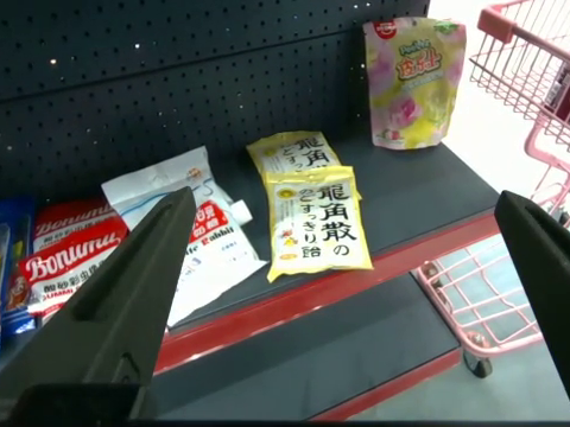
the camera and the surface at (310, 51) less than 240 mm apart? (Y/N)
N

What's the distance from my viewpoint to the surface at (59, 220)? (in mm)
About 570 mm.

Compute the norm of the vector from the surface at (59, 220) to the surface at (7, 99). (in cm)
Estimated: 16.5 cm.

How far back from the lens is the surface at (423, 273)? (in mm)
Estimated at 924 mm.

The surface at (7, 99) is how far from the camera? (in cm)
About 50.1 cm.

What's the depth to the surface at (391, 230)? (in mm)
The surface at (391, 230) sits about 534 mm away.

